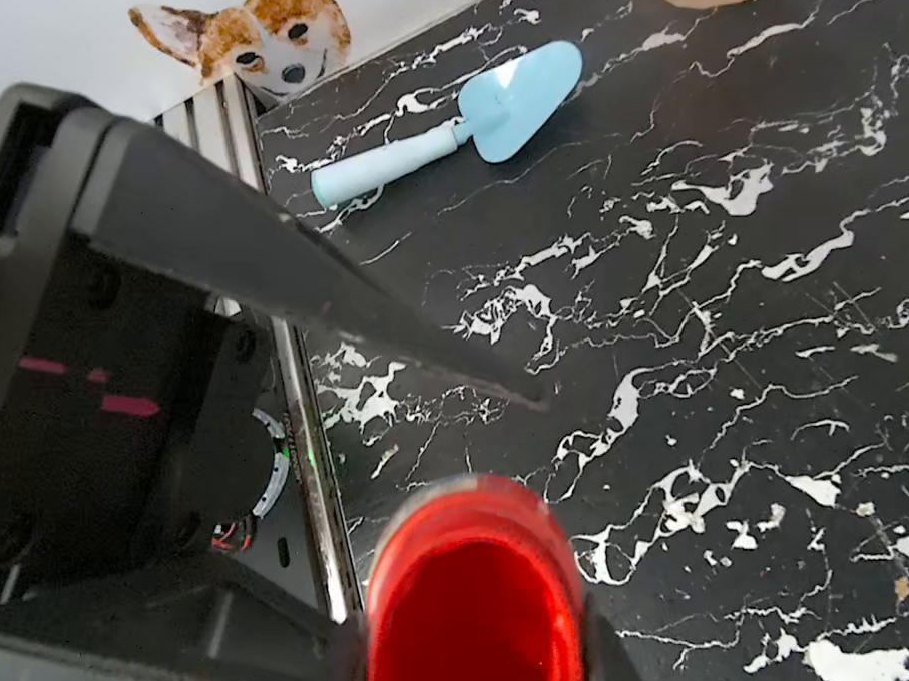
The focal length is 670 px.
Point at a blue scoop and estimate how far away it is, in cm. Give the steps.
Pixel: (513, 95)
Endpoints: (356, 197), (581, 64)
Size in pixels = √((581 - 356)² + (197 - 64)²) = 261 px
True size ≈ 17.2 cm
Depth = focal length · true size / size in pixels = 670 · 17.2 / 261 = 44.2 cm
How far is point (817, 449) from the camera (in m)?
0.34
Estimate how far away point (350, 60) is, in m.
0.59
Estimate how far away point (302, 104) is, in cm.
53.1
